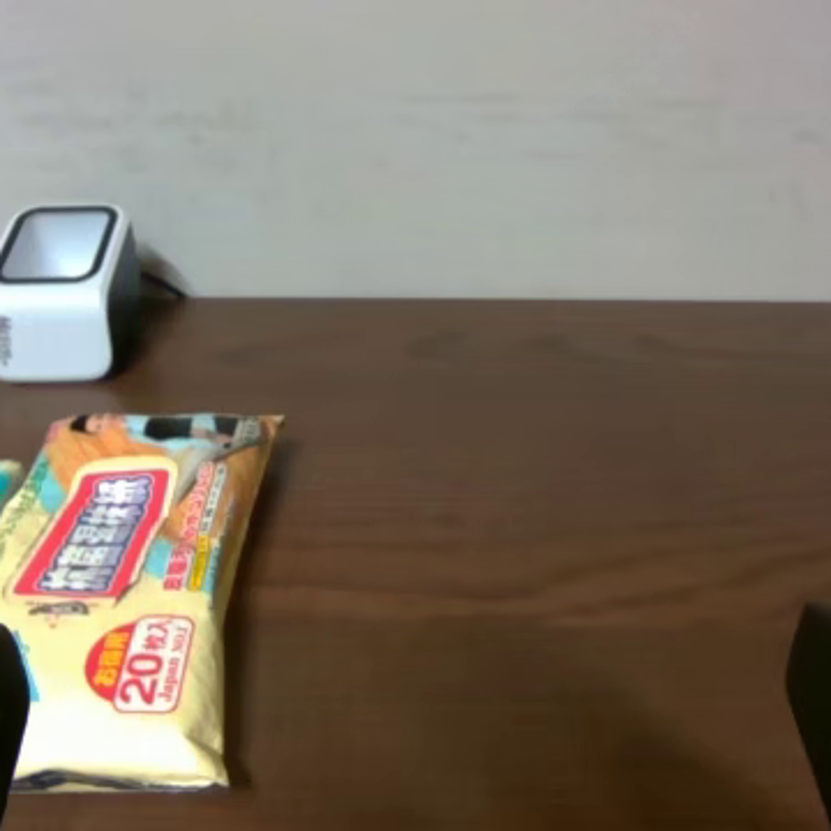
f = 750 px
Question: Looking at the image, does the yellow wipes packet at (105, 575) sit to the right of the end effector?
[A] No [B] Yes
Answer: A

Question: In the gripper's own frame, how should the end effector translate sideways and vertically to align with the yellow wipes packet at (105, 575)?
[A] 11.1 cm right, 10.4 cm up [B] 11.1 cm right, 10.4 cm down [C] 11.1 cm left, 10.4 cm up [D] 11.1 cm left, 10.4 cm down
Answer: D

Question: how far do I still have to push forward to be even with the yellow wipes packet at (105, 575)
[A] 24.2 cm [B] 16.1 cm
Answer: B

